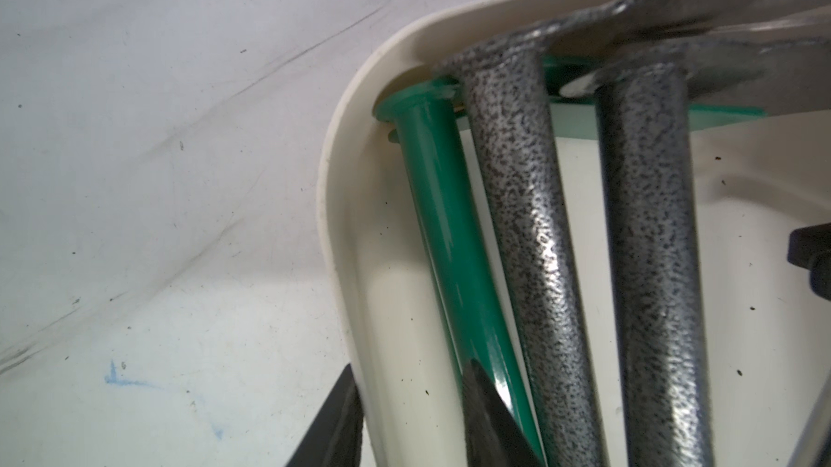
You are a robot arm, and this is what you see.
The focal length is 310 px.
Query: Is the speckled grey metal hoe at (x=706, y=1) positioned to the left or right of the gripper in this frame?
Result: To center on the speckled grey metal hoe at (x=706, y=1), the arm must translate right.
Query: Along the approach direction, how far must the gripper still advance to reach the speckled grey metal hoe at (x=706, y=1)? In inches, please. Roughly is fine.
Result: Along the tool axis, the speckled grey metal hoe at (x=706, y=1) sits beyond the tool tip by 1 inch.
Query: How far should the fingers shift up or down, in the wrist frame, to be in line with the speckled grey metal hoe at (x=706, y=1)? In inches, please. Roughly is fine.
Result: Seen from the wrist camera, the speckled grey metal hoe at (x=706, y=1) sits off the gripper axis vertically, at 4 inches up.
